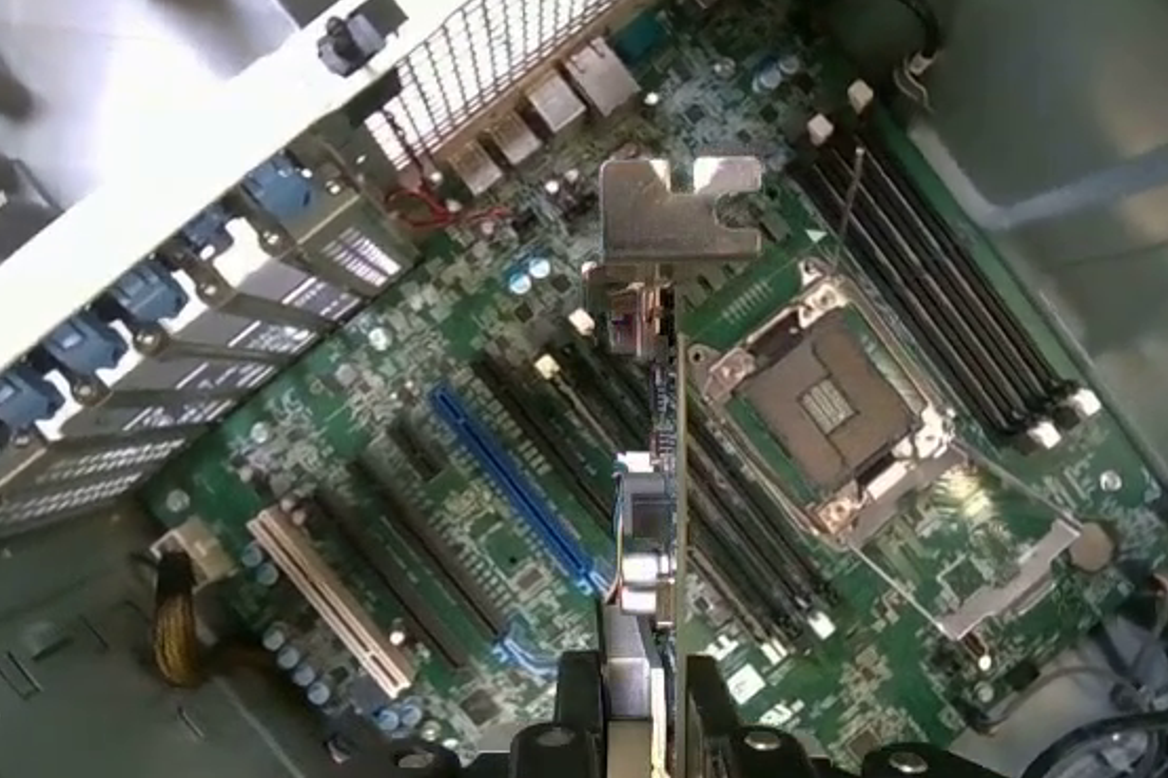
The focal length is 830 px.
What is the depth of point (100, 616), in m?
0.26
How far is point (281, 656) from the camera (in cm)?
31.5
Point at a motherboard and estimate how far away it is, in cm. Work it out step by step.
Location: (922, 507)
Opposite edges: (372, 718), (973, 227)
Size in pixels = √((973 - 372)² + (718 - 227)²) = 776 px
Actual size ≈ 30.4 cm
Depth = focal length × actual size / size in pixels = 830 × 30.4 / 776 = 32.5 cm
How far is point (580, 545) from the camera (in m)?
0.33
